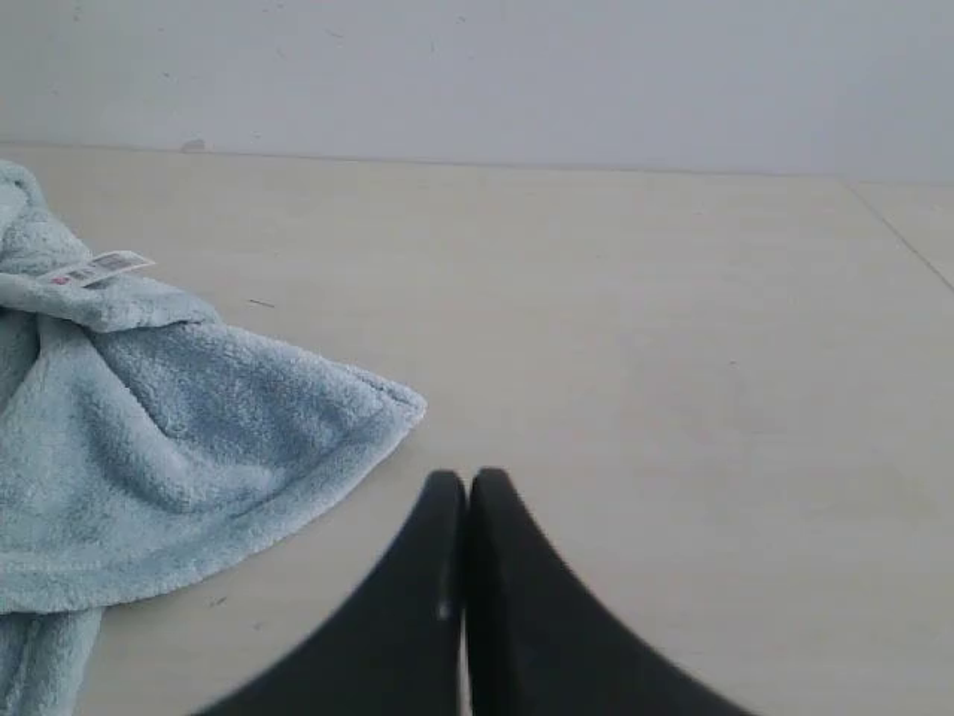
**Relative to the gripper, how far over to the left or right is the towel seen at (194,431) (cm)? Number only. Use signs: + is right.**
-12.2

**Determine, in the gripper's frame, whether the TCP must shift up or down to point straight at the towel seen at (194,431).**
down

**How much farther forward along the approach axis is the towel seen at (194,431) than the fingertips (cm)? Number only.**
19.2

